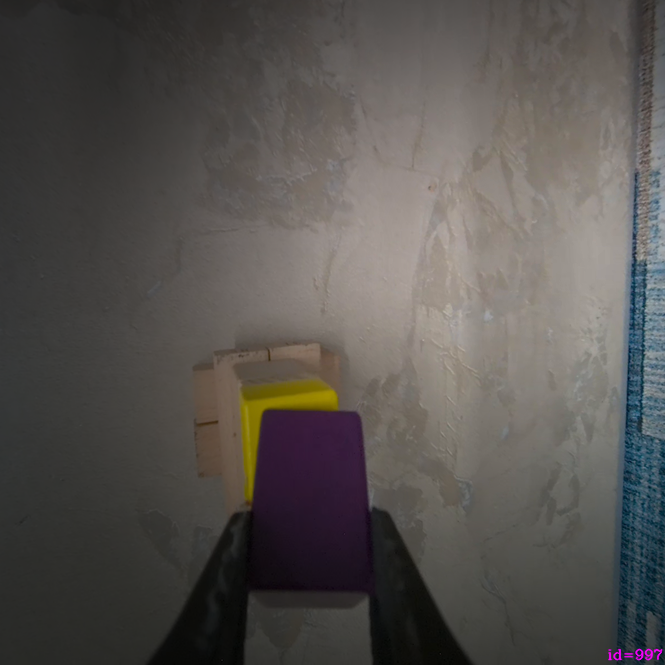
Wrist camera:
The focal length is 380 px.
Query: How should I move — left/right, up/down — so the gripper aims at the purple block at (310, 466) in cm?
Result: right: 0.2 cm; up: 1.4 cm
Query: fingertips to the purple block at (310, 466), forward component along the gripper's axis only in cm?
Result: roughly 1.0 cm
